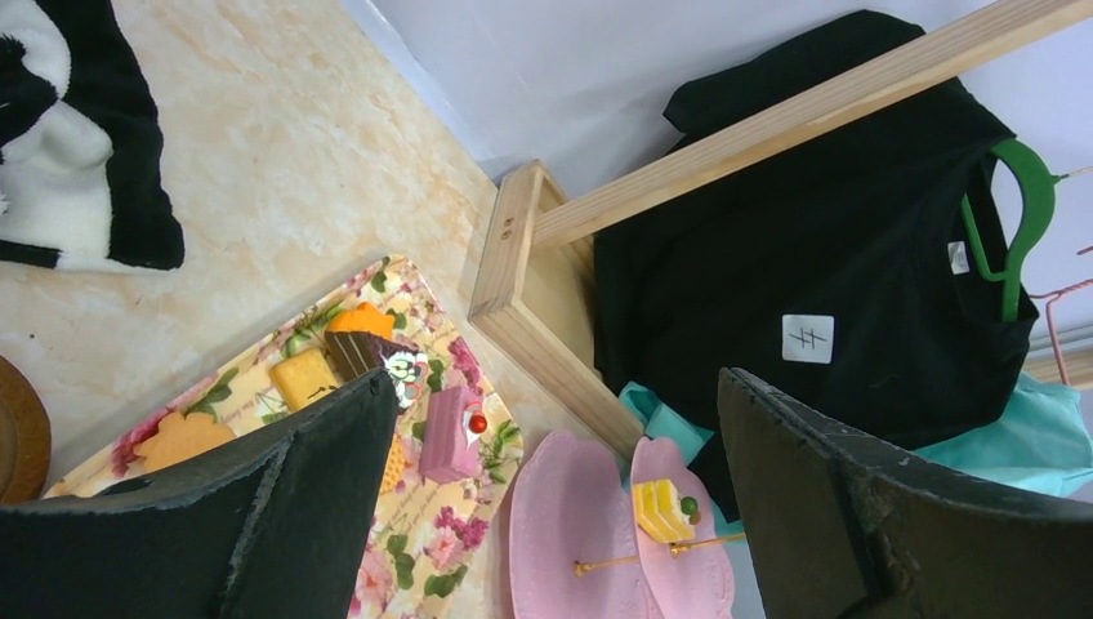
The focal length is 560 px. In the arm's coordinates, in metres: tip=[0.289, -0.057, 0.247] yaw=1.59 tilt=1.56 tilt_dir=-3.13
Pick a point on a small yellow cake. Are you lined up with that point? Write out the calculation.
Small yellow cake: pixel (661, 519)
Where the gripper would land if lowered straight down: (133, 536)
Gap right in the image ≈ 0.304 m
Gap up in the image ≈ 0.070 m
Image right, in the arm's axes = (cos(yaw), sin(yaw)) = (cos(1.59), sin(1.59)) = (-0.019, 1.000)
Image up, in the arm's axes = (-sin(yaw), cos(yaw)) = (-1.000, -0.019)
Move = gap right × image right + gap up × image up = 0.304 × (-0.019, 1.000) + 0.070 × (-1.000, -0.019) = (-0.076, 0.303) m
Target = tip + move = (0.289, -0.057) + (-0.076, 0.303) = (0.213, 0.246) m
Distance to move = √((-0.076)² + 0.303²) = 0.312 m
Lined up (within 0.02 m)? 0.312 ≥ 0.02, so no
